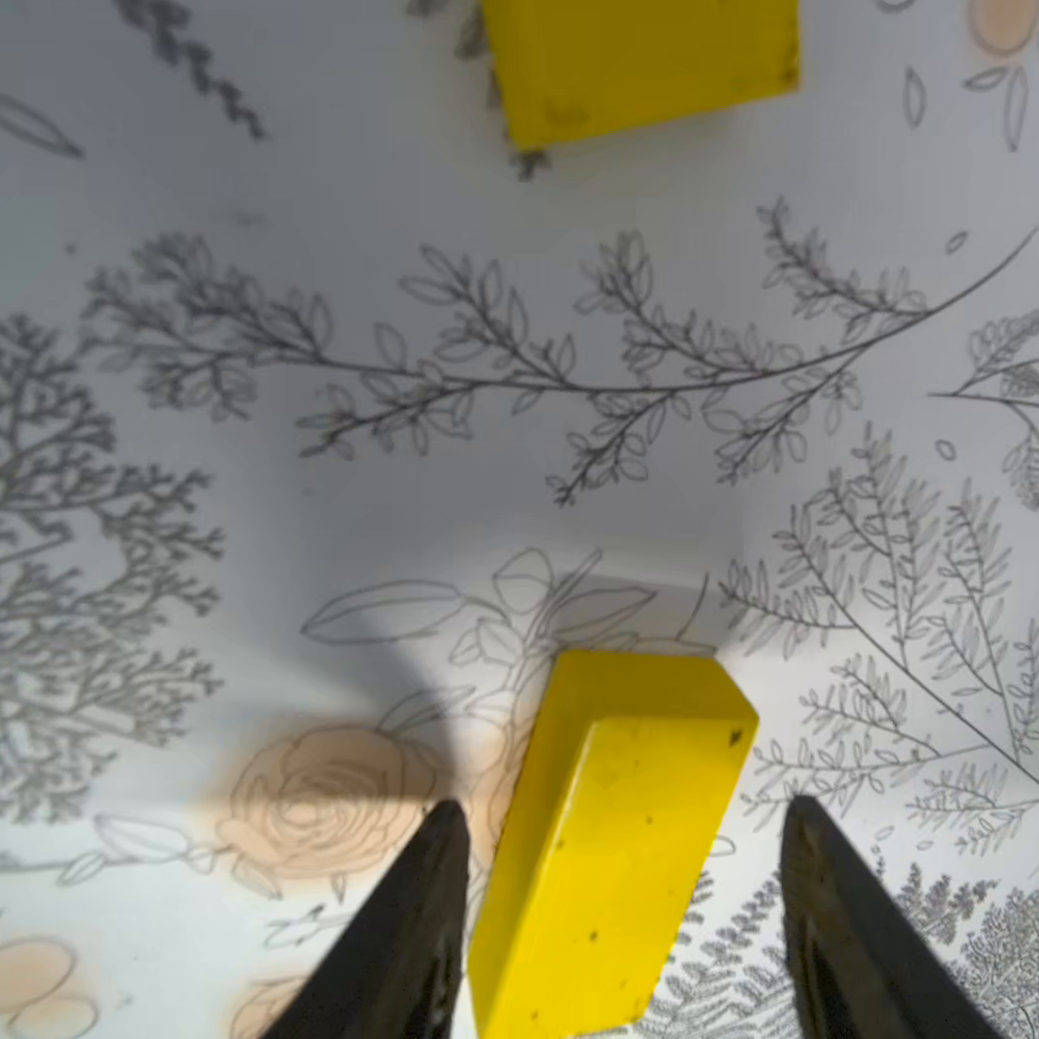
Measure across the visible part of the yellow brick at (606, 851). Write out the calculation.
Physical size ≈ 3.1 cm
Edges: (506, 819), (698, 882)
Apparent size = √((698 - 506)² + (882 - 819)²) = 202 px
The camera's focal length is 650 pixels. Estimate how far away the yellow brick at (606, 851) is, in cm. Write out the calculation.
Distance from the camera = focal length × physical size / apparent size = 650 × 3.1 / 202 = 10.0 cm
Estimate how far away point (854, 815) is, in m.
0.141
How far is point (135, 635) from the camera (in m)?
0.077
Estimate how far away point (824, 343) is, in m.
0.097
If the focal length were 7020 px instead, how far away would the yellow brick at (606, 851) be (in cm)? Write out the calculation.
Distance from the camera = focal length × physical size / apparent size = 7020 × 3.1 / 202 = 107.7 cm
